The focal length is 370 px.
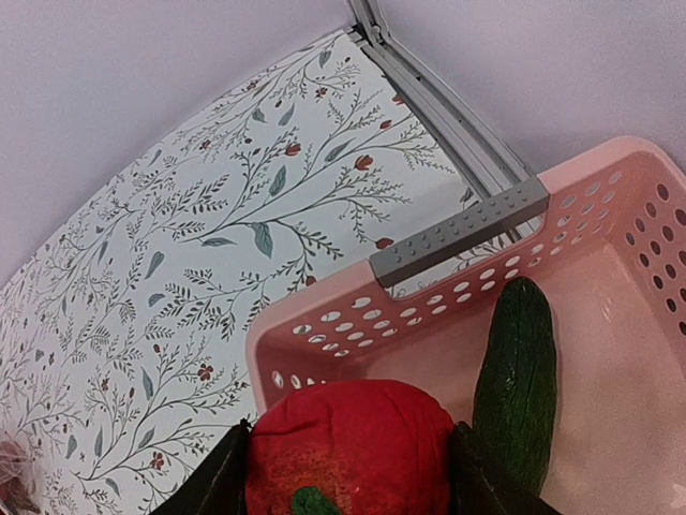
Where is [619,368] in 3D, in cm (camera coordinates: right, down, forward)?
(15.1, 6.2, 15.5)

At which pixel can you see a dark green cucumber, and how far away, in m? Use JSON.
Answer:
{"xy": [515, 376], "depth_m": 0.145}

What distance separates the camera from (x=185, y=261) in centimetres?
30.8

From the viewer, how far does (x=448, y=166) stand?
25.0cm

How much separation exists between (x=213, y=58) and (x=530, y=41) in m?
0.366

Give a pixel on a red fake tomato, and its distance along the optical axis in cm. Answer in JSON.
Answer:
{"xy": [354, 429], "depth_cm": 7.5}

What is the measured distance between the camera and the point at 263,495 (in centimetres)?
7.1

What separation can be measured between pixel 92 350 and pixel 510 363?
15.02 inches

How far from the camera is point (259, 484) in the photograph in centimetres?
7.3

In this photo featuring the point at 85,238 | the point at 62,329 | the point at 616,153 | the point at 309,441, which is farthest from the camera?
the point at 85,238

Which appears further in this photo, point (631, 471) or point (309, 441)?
point (631, 471)

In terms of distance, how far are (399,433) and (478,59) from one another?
276mm

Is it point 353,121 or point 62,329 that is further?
point 62,329

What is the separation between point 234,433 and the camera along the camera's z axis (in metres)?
0.085

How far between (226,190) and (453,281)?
23.7 cm

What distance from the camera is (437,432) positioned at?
0.083 meters

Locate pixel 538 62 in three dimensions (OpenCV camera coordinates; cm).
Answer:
(11.7, -11.6, 17.8)

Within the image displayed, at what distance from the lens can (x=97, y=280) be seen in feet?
1.168

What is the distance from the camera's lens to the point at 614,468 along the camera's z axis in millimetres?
134
